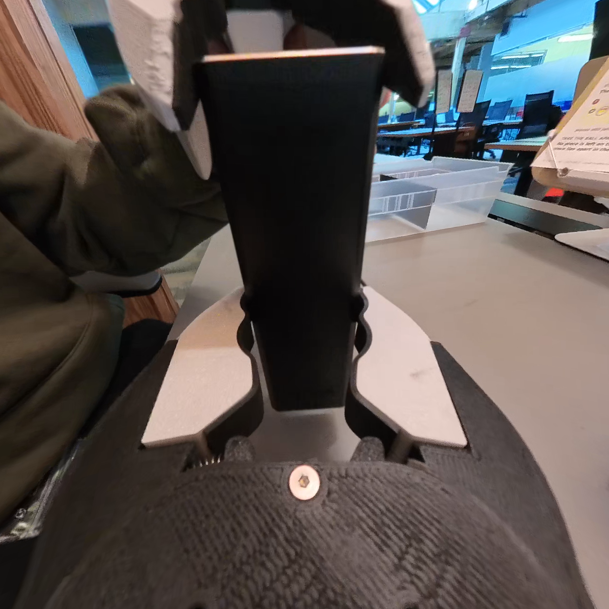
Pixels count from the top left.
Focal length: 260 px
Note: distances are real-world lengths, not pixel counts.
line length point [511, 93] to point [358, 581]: 750.9 cm
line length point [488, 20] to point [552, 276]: 776.3 cm
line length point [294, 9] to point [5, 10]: 87.8 cm
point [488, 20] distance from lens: 488.5 cm
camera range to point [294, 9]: 10.0 cm
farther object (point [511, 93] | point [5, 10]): point [511, 93]
